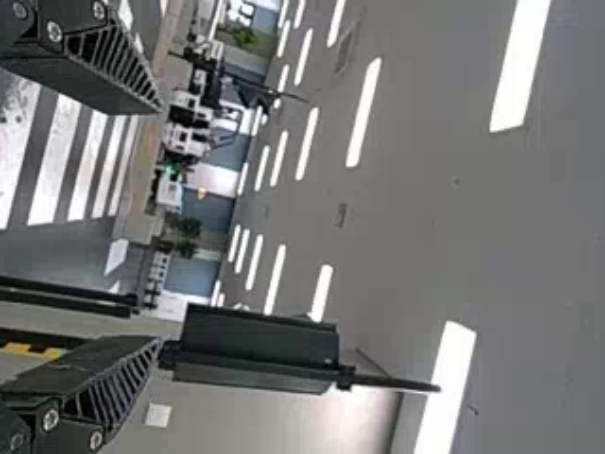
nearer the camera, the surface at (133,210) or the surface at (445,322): the surface at (445,322)
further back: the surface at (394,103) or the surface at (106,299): the surface at (394,103)
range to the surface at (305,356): 181 centimeters
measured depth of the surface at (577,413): 158 centimeters
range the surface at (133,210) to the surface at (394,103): 456 centimeters
